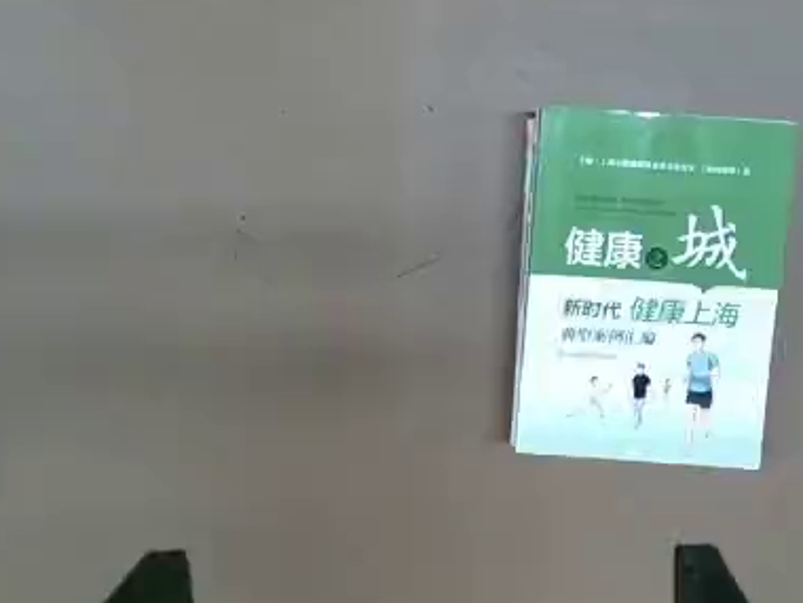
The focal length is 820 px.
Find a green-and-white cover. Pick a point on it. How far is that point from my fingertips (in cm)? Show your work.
Where the fingertips would meet: pixel (439, 551), depth ≈ 15.6 cm
Green-and-white cover: pixel (658, 212), depth ≈ 55.0 cm
Forward = object depth - fingertip depth = 55.0 - 15.6 = 39.4 cm
Right of the fingertips ≈ 12.5 cm
Down from the fingertips ≈ -8.9 cm
Straight-line distance = sqrt(forward^2 + right^2 + down^2) = sqrt(39.4^2 + 12.5^2 + (-8.9)^2) = 42.3 cm
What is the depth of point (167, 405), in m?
0.603
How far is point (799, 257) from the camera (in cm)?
59.7
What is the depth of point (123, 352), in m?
0.597
